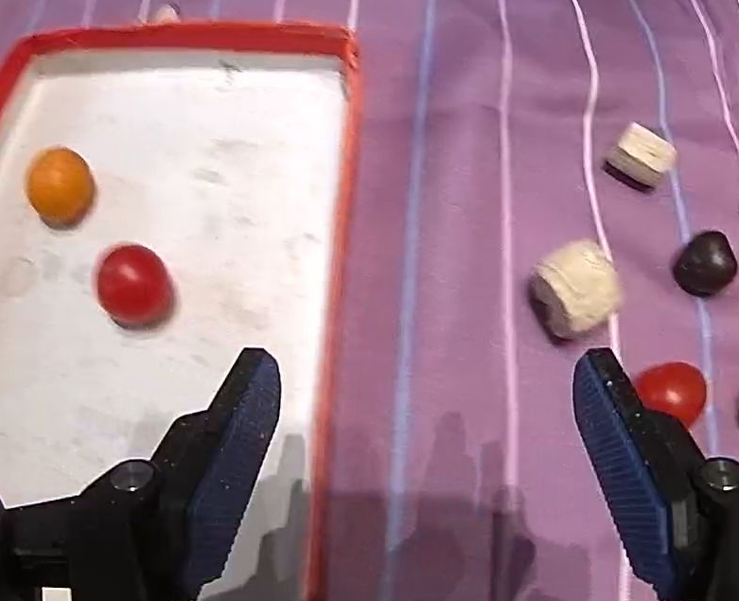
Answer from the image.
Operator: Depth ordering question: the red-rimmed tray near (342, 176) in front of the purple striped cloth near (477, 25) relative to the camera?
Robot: Yes
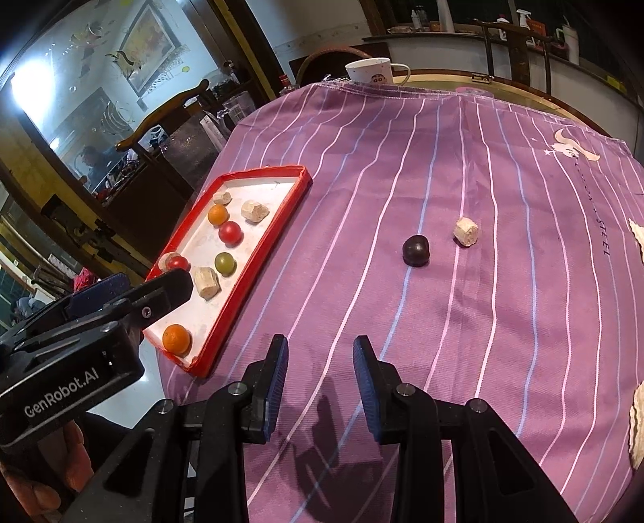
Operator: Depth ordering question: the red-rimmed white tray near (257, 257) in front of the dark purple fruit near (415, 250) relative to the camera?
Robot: No
